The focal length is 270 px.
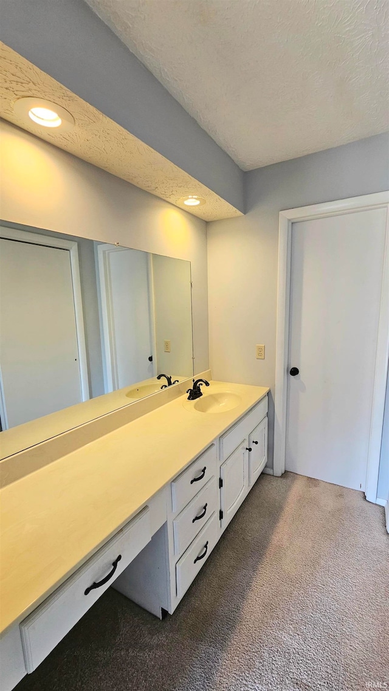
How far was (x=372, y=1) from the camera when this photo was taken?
3.01 ft

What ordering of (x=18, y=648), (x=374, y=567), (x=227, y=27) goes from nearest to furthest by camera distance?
(x=18, y=648) → (x=227, y=27) → (x=374, y=567)

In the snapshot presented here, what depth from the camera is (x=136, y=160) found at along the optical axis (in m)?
1.26

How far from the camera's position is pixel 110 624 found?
49.3 inches

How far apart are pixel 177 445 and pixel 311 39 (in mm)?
1754

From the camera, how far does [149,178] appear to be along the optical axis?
57.3 inches

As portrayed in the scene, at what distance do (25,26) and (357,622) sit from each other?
2476mm

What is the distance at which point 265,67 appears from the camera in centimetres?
117

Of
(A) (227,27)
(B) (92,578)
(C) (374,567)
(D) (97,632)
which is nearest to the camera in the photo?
(B) (92,578)

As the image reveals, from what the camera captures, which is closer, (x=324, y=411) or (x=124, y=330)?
(x=124, y=330)

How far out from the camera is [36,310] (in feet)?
3.71

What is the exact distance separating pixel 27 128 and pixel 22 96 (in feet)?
0.58

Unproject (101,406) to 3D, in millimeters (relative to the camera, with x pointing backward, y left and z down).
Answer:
(-1424, 483, 317)

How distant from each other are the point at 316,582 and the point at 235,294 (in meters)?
1.88

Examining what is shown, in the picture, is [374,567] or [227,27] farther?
[374,567]

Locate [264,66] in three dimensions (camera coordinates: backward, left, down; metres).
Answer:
(-1.17, -0.30, -1.19)

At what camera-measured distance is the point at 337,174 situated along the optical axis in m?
1.80

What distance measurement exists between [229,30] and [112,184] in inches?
29.9

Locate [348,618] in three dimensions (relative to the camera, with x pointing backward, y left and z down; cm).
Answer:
(-126, -71, 125)

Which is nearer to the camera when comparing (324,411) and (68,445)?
(68,445)

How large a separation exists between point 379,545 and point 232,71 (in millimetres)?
2606

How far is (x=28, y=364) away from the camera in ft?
3.69

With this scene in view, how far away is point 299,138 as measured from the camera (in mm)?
1676
